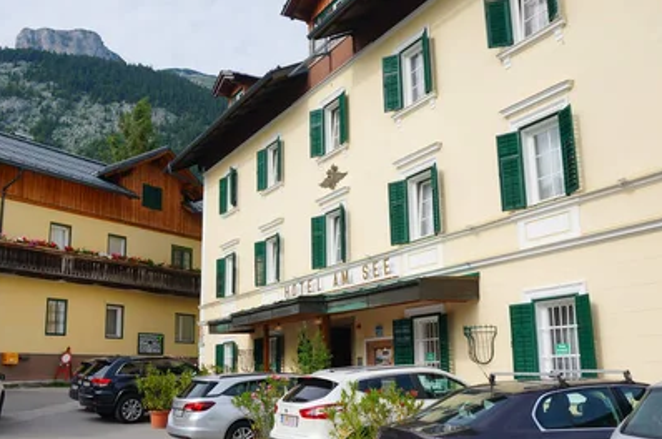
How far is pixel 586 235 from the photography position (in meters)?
11.6

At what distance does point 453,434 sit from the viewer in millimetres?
6451

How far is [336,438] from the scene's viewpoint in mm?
9090

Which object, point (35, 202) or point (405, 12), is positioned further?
point (35, 202)

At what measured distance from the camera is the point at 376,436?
312 inches

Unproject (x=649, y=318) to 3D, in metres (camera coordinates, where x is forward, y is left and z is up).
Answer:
(10.43, -4.80, -1.50)

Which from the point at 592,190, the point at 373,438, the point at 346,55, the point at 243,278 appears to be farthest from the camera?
the point at 243,278

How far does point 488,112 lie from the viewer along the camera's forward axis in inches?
542

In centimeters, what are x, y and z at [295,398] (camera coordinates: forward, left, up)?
(995, 53, -264)

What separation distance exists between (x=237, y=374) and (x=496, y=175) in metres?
6.43

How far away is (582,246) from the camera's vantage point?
38.2 feet

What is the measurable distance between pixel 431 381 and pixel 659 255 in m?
3.94

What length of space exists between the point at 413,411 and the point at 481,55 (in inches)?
320

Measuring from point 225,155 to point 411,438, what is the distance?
66.3ft

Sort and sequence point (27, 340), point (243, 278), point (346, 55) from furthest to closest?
point (27, 340) → point (243, 278) → point (346, 55)

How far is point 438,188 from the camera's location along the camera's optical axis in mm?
14814

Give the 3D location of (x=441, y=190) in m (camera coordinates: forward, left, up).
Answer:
(14.83, -2.38, 0.63)

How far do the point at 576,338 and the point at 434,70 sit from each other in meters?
6.79

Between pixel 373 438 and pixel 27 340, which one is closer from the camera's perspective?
pixel 373 438

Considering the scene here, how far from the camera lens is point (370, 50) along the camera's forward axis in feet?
58.2

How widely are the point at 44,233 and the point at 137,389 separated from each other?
15108 mm

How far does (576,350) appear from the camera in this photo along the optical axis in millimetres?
11514
